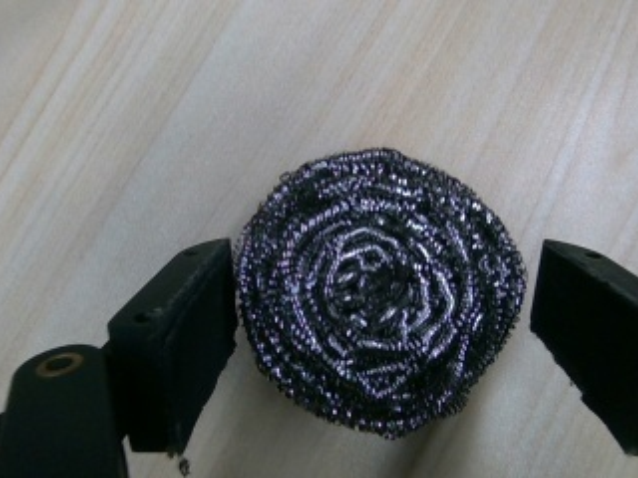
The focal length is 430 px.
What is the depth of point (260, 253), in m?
0.085
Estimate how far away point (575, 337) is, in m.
0.084
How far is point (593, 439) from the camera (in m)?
0.117
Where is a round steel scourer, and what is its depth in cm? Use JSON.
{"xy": [379, 271], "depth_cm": 8.1}
